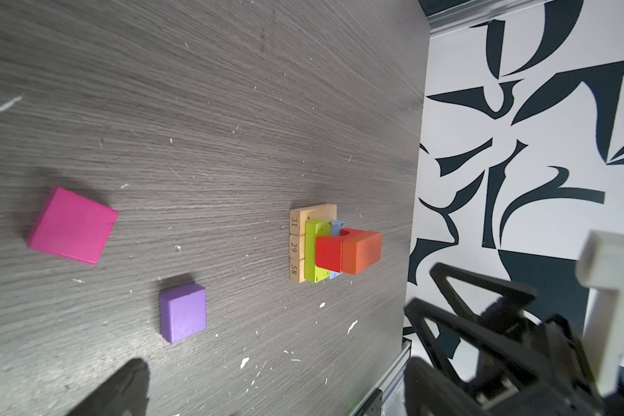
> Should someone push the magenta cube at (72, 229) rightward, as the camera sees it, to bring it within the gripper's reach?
Yes
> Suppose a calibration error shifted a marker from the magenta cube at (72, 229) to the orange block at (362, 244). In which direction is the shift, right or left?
Right
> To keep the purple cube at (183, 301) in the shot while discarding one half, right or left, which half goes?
Right
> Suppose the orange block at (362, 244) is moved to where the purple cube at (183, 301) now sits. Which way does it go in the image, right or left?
Left
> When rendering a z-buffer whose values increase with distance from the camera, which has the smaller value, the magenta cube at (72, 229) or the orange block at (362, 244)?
The magenta cube
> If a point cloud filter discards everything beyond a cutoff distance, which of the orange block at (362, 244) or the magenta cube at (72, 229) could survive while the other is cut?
The magenta cube
